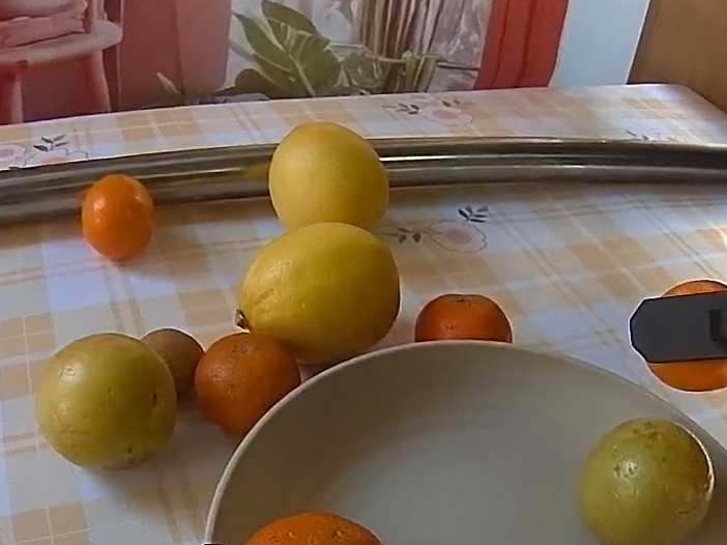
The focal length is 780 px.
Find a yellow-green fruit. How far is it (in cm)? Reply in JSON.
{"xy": [320, 290], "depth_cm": 27.9}
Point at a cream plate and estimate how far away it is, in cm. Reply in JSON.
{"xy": [458, 449], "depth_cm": 27.9}
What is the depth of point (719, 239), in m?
0.430
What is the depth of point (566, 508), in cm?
26.2
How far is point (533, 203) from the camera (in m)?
0.434
